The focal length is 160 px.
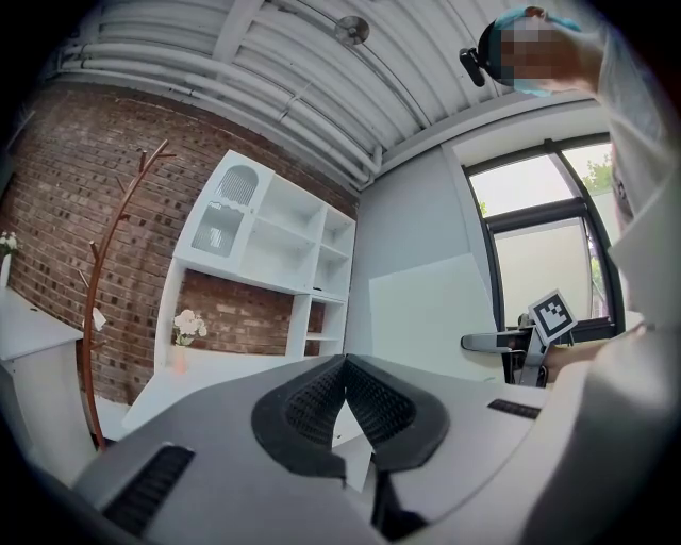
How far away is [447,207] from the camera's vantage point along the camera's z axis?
40.55 inches

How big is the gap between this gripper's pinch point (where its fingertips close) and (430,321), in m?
0.243

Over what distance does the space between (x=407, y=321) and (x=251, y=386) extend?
12.36 inches

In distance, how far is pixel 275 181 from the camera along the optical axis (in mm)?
886

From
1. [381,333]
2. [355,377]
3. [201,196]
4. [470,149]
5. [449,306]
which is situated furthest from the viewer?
[470,149]

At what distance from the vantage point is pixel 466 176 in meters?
1.133

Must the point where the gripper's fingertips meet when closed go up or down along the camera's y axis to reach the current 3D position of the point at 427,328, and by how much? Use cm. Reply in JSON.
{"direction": "down", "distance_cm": 5.3}

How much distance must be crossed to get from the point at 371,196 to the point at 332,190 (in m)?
0.451

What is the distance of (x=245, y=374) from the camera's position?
2.546 ft

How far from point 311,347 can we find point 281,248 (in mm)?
767

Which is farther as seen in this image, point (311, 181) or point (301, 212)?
point (311, 181)

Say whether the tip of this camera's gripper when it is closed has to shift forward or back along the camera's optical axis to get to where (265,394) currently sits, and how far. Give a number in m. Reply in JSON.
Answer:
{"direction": "back", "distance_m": 0.053}

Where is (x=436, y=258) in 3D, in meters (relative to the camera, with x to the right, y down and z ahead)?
(0.651, -0.111, 1.027)

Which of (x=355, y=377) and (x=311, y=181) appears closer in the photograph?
(x=355, y=377)

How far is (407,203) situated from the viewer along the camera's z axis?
1324 millimetres

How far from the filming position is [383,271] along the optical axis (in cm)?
134.2

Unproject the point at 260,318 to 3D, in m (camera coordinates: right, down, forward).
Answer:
(-0.552, 0.299, 0.980)

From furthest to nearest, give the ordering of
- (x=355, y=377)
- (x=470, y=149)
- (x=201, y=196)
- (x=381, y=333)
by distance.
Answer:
(x=470, y=149)
(x=201, y=196)
(x=381, y=333)
(x=355, y=377)

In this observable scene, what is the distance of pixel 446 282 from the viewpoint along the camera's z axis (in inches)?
11.53

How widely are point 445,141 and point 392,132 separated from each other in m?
0.544

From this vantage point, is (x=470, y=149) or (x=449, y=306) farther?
(x=470, y=149)

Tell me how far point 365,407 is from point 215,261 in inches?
31.04

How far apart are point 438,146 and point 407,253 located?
1145mm

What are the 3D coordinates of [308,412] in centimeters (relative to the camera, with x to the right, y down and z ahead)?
(-1.7, 6.9, 6.4)

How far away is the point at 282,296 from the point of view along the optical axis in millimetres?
1109

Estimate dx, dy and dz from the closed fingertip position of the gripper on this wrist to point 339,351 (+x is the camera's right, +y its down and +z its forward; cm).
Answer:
(-3.0, 46.3, 89.4)

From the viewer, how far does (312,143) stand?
45.71 inches
